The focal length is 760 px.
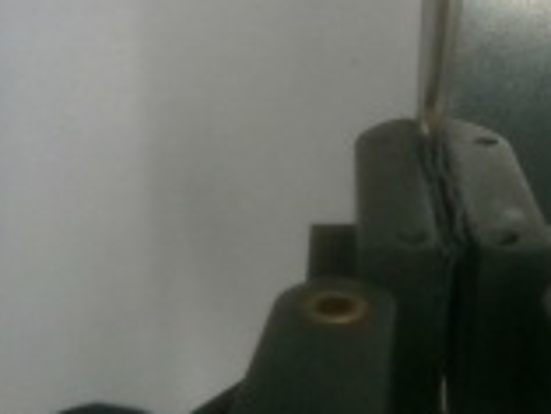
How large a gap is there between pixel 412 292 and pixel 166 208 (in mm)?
123

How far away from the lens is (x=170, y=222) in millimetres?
192

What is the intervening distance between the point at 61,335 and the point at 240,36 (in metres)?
0.09

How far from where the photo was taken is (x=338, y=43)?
21.1 cm

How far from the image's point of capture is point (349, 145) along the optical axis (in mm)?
203

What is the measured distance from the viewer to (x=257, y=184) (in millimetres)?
197

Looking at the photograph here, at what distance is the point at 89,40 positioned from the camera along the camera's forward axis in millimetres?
203

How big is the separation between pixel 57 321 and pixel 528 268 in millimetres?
134

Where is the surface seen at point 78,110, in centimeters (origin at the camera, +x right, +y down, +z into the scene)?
(-4.9, -2.5, 19.8)

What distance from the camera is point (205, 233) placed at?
0.19 metres

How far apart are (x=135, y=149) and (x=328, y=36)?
62 mm

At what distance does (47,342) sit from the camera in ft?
0.60

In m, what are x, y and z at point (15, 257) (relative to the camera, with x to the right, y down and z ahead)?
(-0.060, 0.011, 0.186)

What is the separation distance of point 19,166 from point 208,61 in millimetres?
55

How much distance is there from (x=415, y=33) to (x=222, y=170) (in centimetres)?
7.0

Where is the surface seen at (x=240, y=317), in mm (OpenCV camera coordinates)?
(-8, 26, 187)

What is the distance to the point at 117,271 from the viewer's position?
0.616ft

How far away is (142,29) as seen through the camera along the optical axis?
0.675 ft
